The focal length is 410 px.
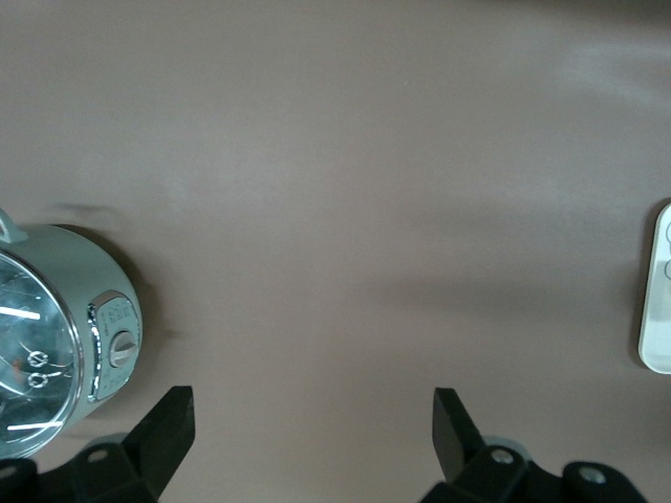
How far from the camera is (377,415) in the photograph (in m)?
0.543

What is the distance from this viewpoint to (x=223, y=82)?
48.9 centimetres

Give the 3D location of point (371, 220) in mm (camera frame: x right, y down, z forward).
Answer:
(41, -44, 506)

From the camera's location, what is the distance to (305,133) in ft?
1.622

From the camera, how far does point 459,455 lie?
0.381 ft

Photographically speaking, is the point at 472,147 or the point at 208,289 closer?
the point at 472,147

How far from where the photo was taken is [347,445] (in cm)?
55.0

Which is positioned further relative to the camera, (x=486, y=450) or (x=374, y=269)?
(x=374, y=269)

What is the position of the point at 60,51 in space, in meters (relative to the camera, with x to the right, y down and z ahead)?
(-0.339, -0.249, 0.491)

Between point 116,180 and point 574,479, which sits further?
point 116,180

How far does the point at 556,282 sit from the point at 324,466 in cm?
39.3

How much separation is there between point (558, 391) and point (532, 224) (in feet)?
0.734

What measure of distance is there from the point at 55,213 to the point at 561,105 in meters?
0.644

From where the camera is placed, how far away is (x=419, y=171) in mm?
496

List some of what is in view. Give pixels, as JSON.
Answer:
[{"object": "grey lidded pot", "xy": [58, 335]}]

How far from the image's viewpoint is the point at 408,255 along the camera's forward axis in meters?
0.511

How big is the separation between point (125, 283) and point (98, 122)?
204mm

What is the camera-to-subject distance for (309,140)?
0.495 metres
